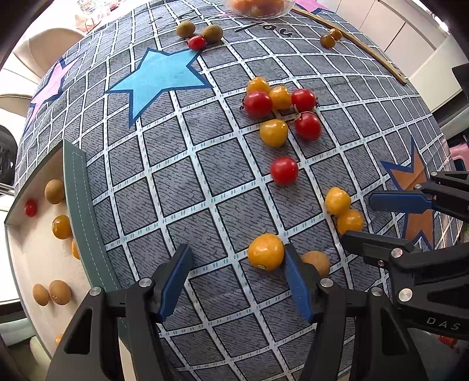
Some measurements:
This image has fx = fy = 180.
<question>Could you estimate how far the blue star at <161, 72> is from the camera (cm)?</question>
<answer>15.0 centimeters</answer>
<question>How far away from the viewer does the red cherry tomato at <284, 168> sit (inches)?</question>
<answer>4.6 inches</answer>
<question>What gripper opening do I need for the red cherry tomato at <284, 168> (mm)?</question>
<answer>20 millimeters</answer>
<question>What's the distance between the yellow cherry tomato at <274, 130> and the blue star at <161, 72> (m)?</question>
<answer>0.145 meters</answer>
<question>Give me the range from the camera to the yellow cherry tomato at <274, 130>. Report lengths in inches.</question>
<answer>4.7 inches</answer>
